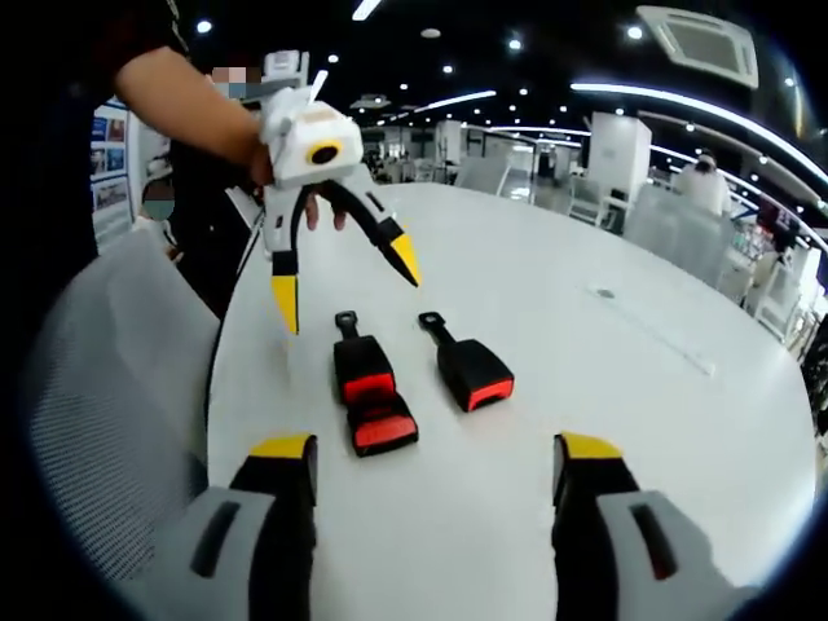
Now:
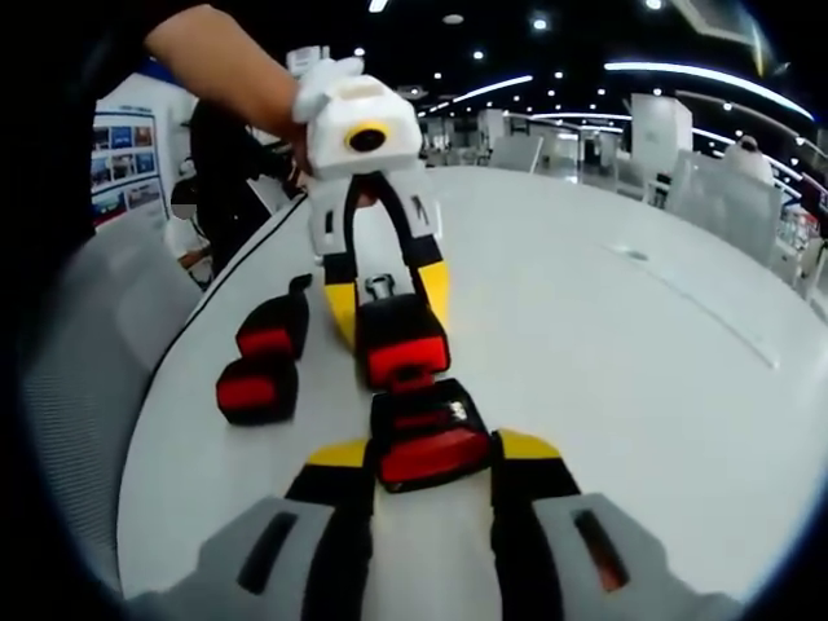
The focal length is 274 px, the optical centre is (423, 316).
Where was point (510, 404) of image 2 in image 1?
[548, 408]
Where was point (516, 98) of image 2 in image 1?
[477, 111]
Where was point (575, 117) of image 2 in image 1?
[532, 130]
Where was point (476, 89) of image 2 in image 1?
[439, 101]
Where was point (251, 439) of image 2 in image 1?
[384, 464]
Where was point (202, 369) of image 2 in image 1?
[280, 410]
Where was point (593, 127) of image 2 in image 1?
[549, 141]
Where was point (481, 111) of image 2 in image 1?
[440, 122]
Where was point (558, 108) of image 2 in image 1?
[517, 121]
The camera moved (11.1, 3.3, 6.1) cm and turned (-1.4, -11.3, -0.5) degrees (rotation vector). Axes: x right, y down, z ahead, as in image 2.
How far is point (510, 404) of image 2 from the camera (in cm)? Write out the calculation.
Same point in image 1: (548, 408)
Lens distortion: too large to triangulate
Depth by eye ~ 14.3 cm
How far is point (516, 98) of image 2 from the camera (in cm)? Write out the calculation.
Same point in image 1: (477, 111)
Lens distortion: too large to triangulate
Depth by eye ~ 432.7 cm
